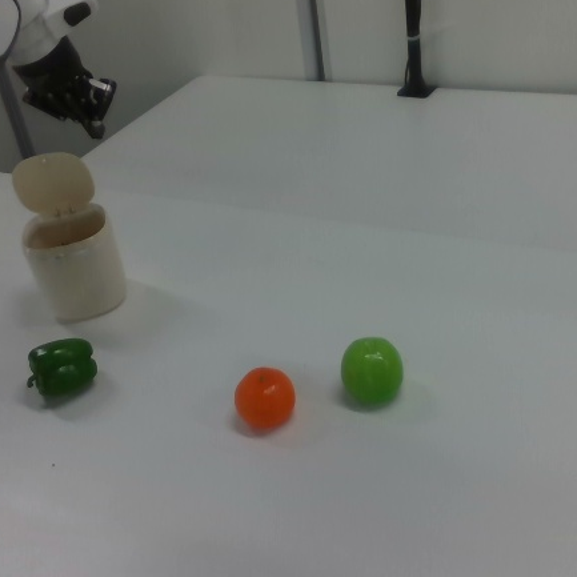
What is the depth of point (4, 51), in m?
0.825
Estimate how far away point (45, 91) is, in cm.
97.6
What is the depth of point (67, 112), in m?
1.044
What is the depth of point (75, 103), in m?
1.023
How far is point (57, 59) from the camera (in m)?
0.949
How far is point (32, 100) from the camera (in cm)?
104.1
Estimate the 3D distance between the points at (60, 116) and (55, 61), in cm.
12.5
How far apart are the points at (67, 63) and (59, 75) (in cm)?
1.7
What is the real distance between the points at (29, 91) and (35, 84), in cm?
7.5
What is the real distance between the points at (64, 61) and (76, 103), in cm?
7.4
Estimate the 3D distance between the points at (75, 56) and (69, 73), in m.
0.023
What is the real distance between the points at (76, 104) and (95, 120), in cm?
4.7
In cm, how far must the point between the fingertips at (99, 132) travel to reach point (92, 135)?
1.5
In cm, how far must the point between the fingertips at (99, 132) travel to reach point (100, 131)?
1.8
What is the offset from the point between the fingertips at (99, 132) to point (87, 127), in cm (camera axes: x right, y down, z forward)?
-0.9, -0.3, -2.7
